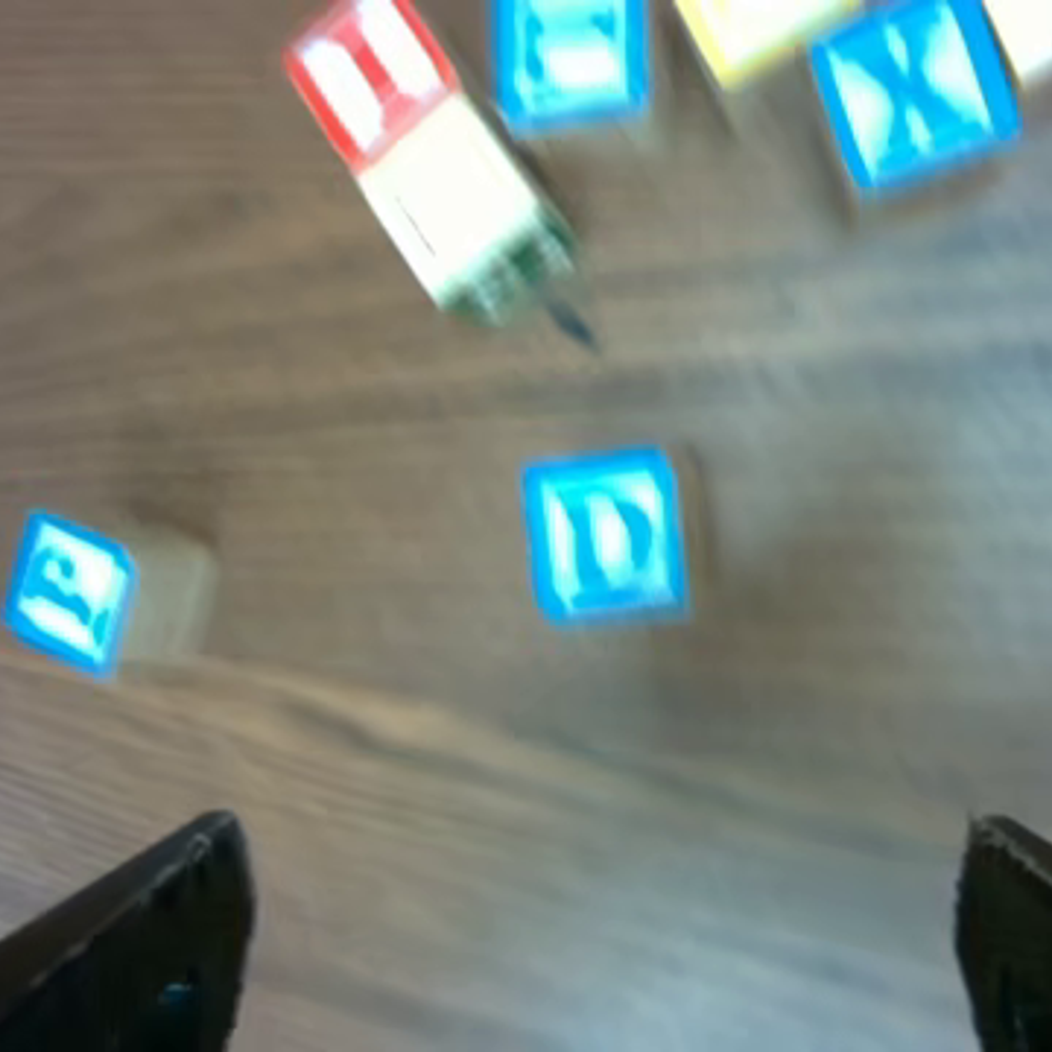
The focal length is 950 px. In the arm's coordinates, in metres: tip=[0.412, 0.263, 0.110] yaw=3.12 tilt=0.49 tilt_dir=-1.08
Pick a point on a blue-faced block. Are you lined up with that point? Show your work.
Blue-faced block: at (565, 42)
Spot straight below the gripper: (735, 678)
Gap right in the picture ≈ -0.029 m
Gap up in the picture ≈ 0.126 m
Picture right, in the arm's axes = (cos(yaw), sin(yaw)) = (cos(3.12), sin(3.12)) = (-1.000, 0.022)
Picture up, in the arm's axes = (-sin(yaw), cos(yaw)) = (-0.022, -1.000)
Move = gap right × picture right + gap up × picture up = -0.029 × (-1.000, 0.022) + 0.126 × (-0.022, -1.000) = (0.026, -0.127) m
New position = tip + move = (0.412, 0.263) + (0.026, -0.127) = (0.438, 0.136) m
Distance to move = √(0.026² + (-0.127)²) = 0.130 m
Lined up (within 0.02 m)? 0.130 ≥ 0.02, so no
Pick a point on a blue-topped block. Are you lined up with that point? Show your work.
Blue-topped block: at (910, 68)
Spot straight below the gripper: (735, 678)
Gap right in the picture ≈ 0.035 m
Gap up in the picture ≈ 0.114 m
Picture right, in the arm's axes = (cos(yaw), sin(yaw)) = (cos(3.12), sin(3.12)) = (-1.000, 0.022)
Picture up, in the arm's axes = (-sin(yaw), cos(yaw)) = (-0.022, -1.000)
Move = gap right × picture right + gap up × picture up = 0.035 × (-1.000, 0.022) + 0.114 × (-0.022, -1.000) = (-0.038, -0.113) m
New position = tip + move = (0.412, 0.263) + (-0.038, -0.113) = (0.374, 0.150) m
Distance to move = √((-0.038)² + (-0.113)²) = 0.119 m
Lined up (within 0.02 m)? 0.119 ≥ 0.02, so no
